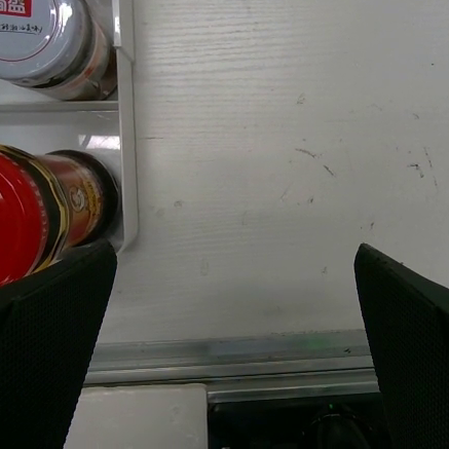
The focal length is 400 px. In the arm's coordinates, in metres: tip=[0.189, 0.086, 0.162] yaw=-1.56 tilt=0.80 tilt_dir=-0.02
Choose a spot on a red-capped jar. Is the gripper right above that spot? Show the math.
Red-capped jar: pixel (5, 208)
Where the gripper would land: (236, 212)
Gap right in the picture ~ -0.088 m
Gap up in the picture ~ 0.015 m
Picture right, in the arm's axes = (cos(yaw), sin(yaw)) = (cos(-1.56), sin(-1.56)) = (0.011, -1.000)
Picture up, in the arm's axes = (-sin(yaw), cos(yaw)) = (1.000, 0.011)
Move = gap right * picture right + gap up * picture up = -0.088 * (0.011, -1.000) + 0.015 * (1.000, 0.011) = (0.014, 0.088) m
Target = tip + move = (0.189, 0.086) + (0.014, 0.088) = (0.203, 0.174) m
Length of the move = sqrt(0.014**2 + 0.088**2) = 0.089 m
Lined up (within 0.02 m)? 0.089 >= 0.02, so no
